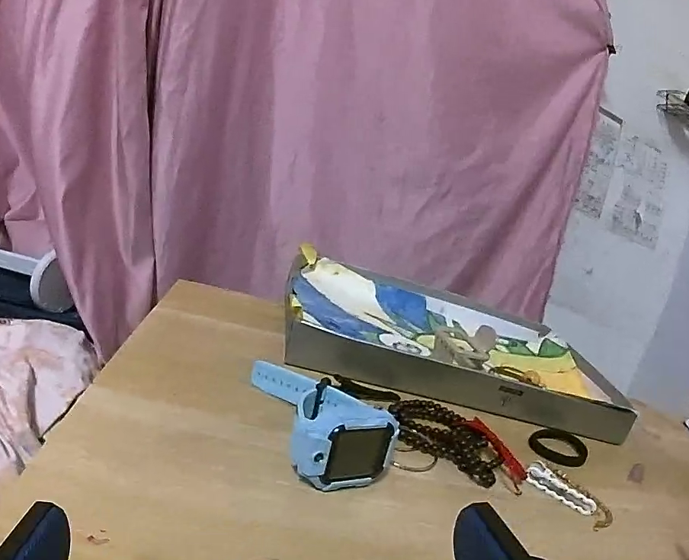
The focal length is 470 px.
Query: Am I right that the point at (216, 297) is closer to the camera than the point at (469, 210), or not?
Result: yes
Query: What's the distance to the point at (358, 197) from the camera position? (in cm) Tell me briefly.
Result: Looks like 98.1 cm.
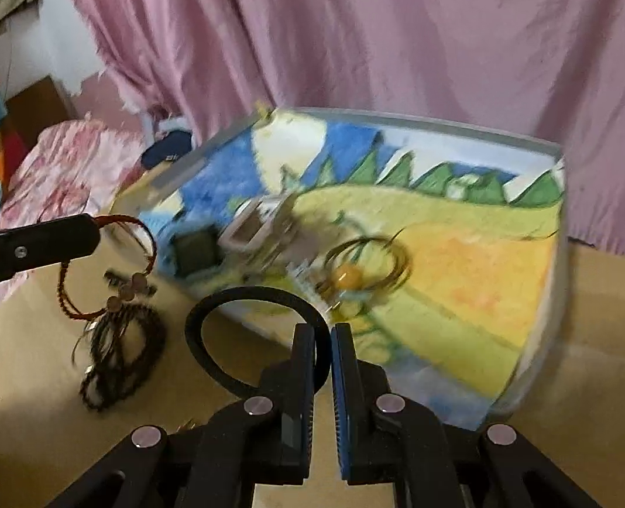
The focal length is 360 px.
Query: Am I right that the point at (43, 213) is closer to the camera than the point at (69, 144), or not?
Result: yes
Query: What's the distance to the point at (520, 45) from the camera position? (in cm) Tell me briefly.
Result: Looks like 49.4 cm.
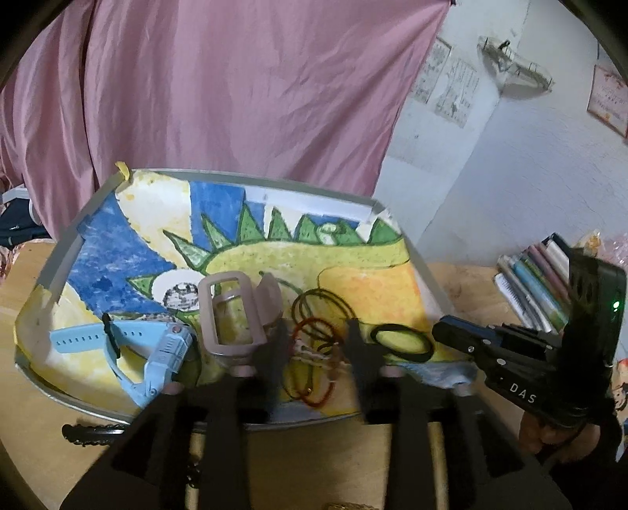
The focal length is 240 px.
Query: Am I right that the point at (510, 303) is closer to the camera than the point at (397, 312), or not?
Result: no
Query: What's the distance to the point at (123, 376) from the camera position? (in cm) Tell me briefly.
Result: Looks like 8.1 cm.
